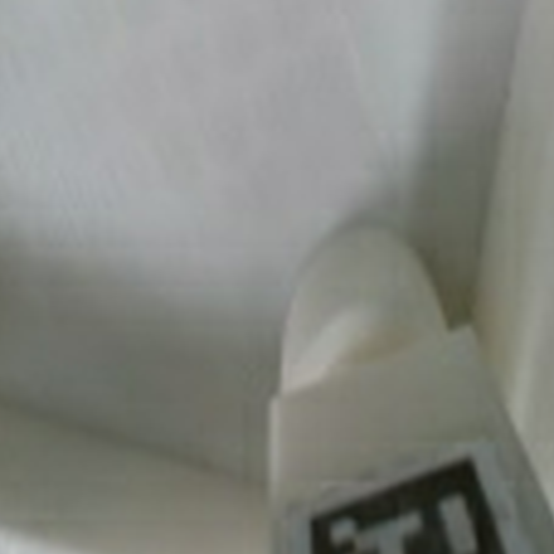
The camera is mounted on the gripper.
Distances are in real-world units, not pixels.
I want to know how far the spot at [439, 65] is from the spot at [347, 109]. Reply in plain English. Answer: The spot at [439, 65] and the spot at [347, 109] are 0.018 m apart.
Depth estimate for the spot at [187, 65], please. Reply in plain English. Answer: In this image, the depth of the spot at [187, 65] is roughly 0.143 m.
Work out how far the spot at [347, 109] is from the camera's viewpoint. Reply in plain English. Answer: In camera coordinates, the spot at [347, 109] has a depth of 0.143 m.
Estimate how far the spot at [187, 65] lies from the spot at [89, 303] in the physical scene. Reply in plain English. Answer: The distance from the spot at [89, 303] to the spot at [187, 65] is 0.032 m.
